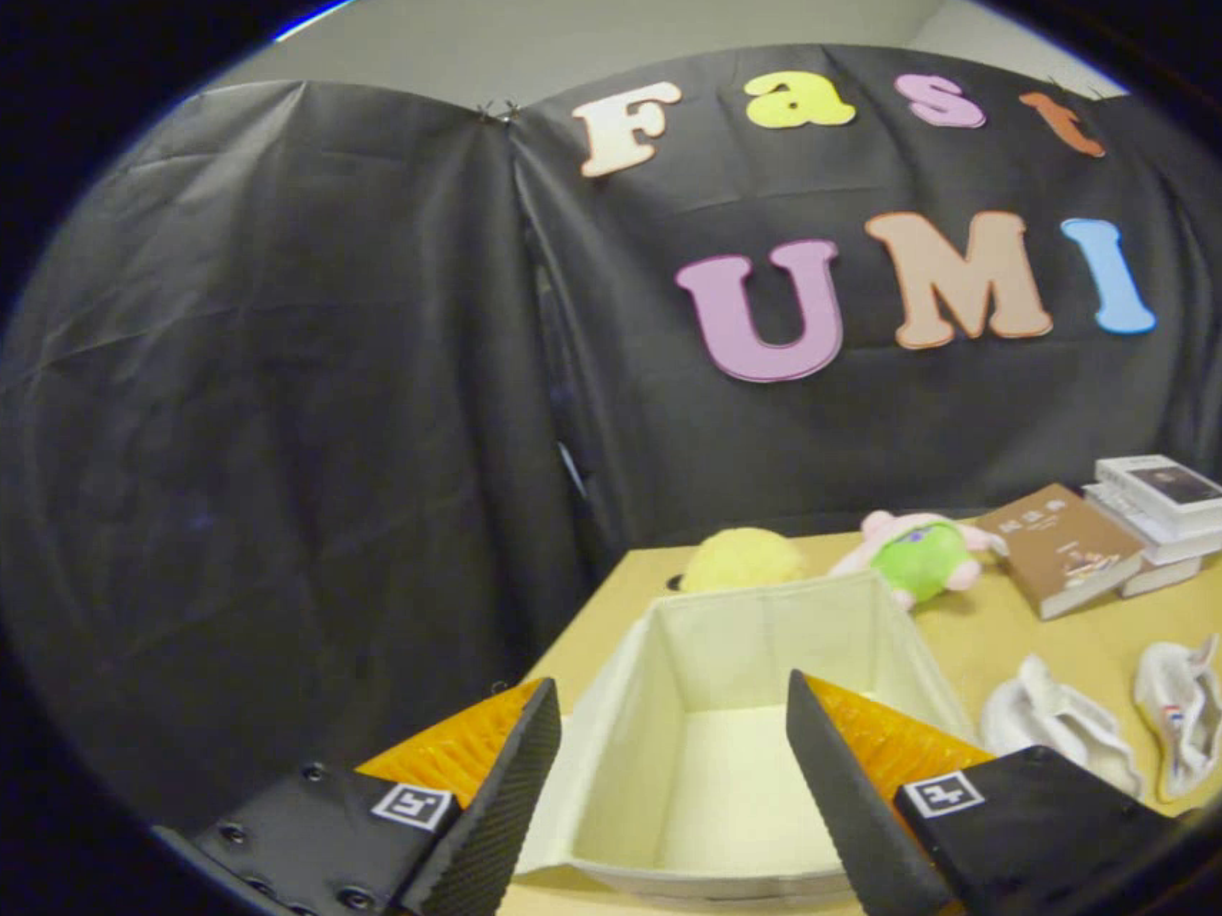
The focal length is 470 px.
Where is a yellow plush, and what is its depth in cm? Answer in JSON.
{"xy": [741, 559], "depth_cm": 56.2}
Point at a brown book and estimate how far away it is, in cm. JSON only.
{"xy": [1058, 549], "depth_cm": 45.4}
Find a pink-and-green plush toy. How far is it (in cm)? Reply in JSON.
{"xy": [922, 553], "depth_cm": 47.5}
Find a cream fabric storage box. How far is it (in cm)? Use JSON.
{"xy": [736, 642], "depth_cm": 37.7}
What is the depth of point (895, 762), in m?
0.086
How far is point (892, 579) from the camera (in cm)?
48.1
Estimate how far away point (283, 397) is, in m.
0.457
